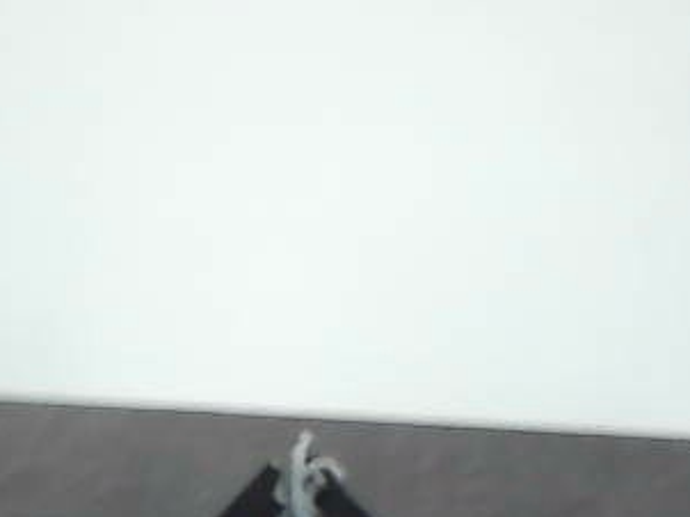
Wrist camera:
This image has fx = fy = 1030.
- Camera-to-spot at pixel (103, 172) range?
- Approximately 83.5 cm
- How far into the scene is the spot at pixel (469, 213), counting from the camera?
- Approximately 83.4 cm
- What's the distance between the spot at pixel (108, 133) and the spot at pixel (581, 200)?
- Approximately 38.1 cm
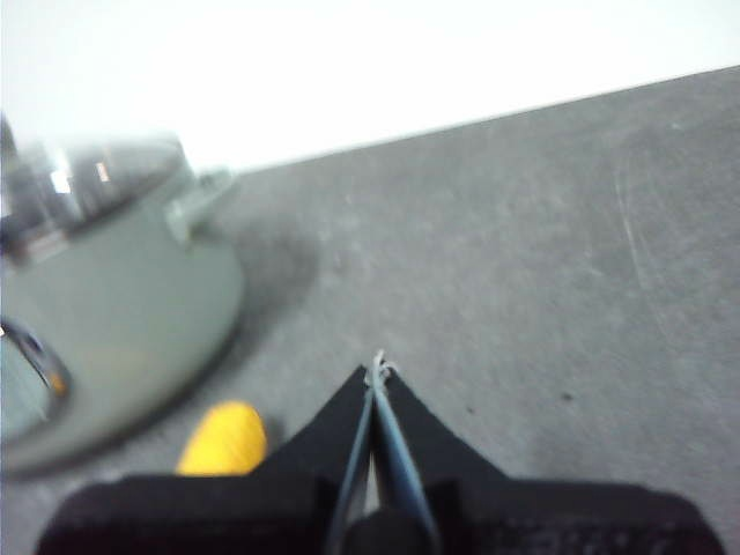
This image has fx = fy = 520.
- Camera-to-pot at pixel (117, 301) range?
- Approximately 30.0 cm
- How far into the scene is the spot at pixel (330, 52), counting from the camera?
- Approximately 68.6 cm
- What's the distance between the pot at pixel (117, 301) and the glossy yellow-orange corn cob at pixel (222, 439)?
- Approximately 10.2 cm
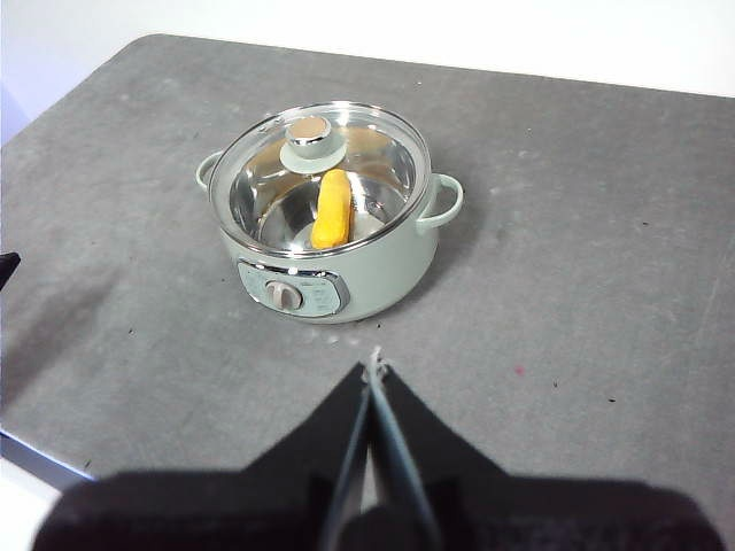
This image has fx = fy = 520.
- Camera-to-corn at pixel (333, 208) range?
- Approximately 59.4 cm
- How far into the scene is the spot at pixel (184, 152), counting from the camera?
- Approximately 81.5 cm
- What's the distance between the spot at pixel (244, 106) and the corn at pixel (333, 208)?
- Approximately 38.8 cm
